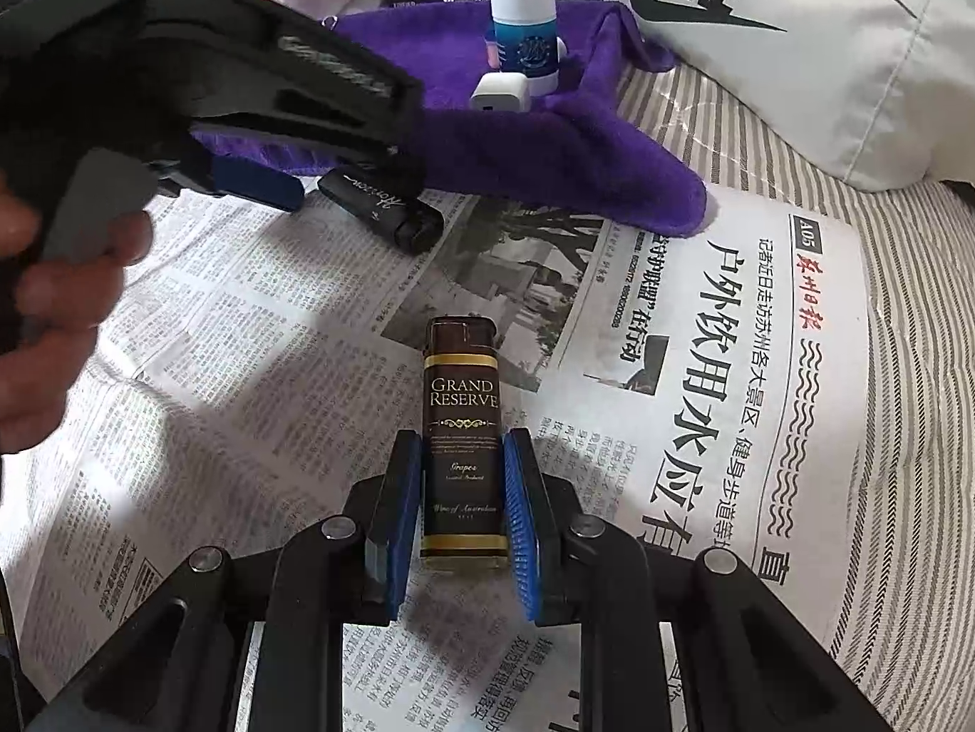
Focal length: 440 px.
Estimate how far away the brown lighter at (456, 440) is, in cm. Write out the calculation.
Actual span: about 2.1 cm
Opposite edges: (423, 440), (500, 440)
Span in the image = 500 - 423 = 77 px
Depth = focal length * actual span / span in the image = 440 * 2.1 / 77 = 12.0 cm
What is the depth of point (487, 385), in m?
0.125
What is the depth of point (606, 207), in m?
0.167
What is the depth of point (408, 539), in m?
0.085
